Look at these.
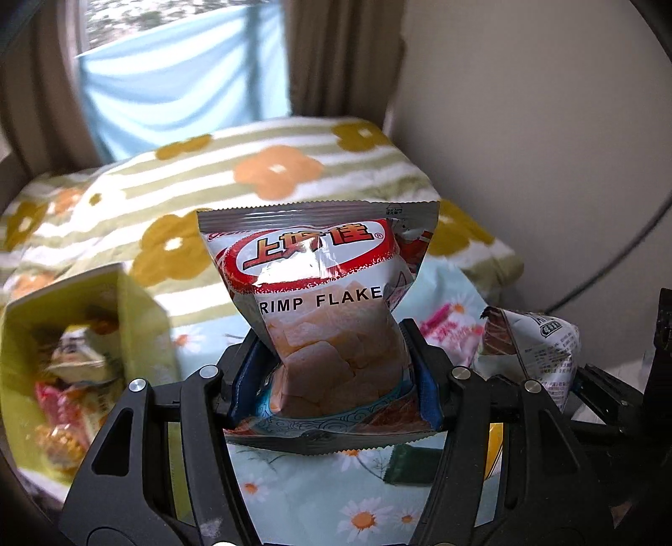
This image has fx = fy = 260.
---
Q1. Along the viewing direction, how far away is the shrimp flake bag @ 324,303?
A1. ~8.0 centimetres

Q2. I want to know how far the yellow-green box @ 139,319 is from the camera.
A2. ~18.9 centimetres

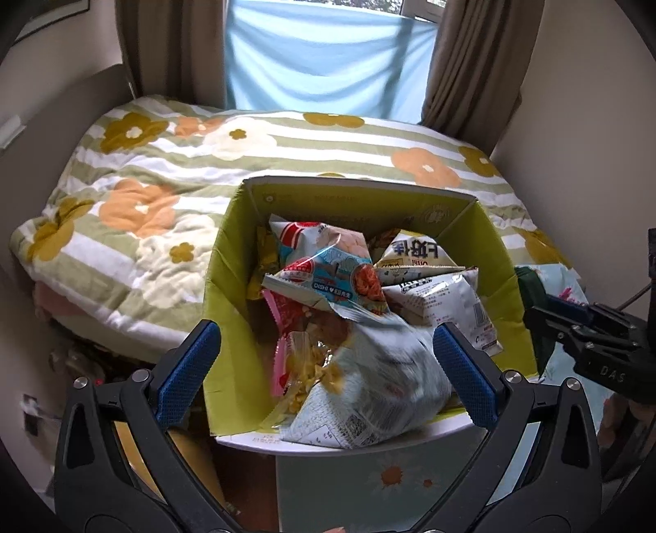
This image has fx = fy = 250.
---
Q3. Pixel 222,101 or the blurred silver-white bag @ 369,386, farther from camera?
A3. pixel 222,101

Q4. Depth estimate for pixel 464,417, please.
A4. ~14.6 centimetres

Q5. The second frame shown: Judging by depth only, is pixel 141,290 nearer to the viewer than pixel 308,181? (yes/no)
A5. no

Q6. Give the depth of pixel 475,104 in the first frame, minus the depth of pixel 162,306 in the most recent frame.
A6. 20.0 centimetres

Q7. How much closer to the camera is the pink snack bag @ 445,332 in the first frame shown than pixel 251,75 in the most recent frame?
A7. 75.2 centimetres

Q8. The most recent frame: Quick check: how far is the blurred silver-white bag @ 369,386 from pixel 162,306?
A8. ~48.5 centimetres

